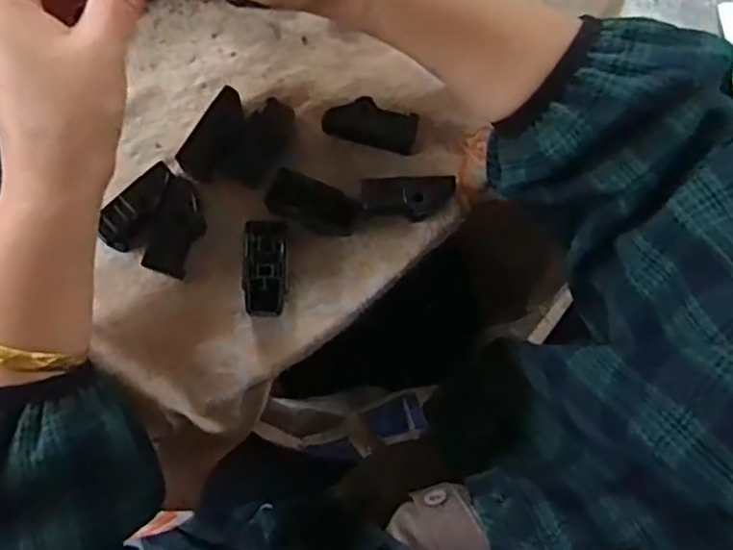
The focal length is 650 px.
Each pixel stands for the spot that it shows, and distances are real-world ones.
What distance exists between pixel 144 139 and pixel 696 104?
11.01 inches

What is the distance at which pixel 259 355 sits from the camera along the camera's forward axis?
1.105 feet

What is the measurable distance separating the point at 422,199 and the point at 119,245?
16.0cm

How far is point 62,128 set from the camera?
9.75 inches

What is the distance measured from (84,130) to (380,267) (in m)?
0.160

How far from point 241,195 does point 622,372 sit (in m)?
0.214

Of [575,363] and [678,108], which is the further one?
[575,363]

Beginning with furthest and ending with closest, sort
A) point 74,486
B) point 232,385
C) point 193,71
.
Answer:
point 193,71 → point 232,385 → point 74,486

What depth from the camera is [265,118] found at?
353mm

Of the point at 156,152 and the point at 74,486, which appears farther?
the point at 156,152

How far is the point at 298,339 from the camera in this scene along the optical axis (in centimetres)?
34.1

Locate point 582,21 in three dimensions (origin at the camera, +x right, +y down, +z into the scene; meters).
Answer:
(0.108, -0.127, 0.326)

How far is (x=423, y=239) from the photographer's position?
0.354 meters

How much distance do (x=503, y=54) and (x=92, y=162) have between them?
7.69 inches

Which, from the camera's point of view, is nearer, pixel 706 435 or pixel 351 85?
pixel 706 435

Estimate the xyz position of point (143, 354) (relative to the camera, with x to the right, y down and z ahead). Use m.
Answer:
(-0.115, 0.041, 0.338)

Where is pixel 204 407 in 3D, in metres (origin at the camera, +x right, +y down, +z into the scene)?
(-0.082, 0.067, 0.331)

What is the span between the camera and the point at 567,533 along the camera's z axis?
11.80 inches

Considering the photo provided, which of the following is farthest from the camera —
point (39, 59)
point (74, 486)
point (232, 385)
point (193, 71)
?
point (193, 71)

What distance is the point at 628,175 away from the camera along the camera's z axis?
1.032 ft

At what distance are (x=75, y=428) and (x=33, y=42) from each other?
0.156m

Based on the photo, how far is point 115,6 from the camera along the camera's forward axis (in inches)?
10.39

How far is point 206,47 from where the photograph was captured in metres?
0.367
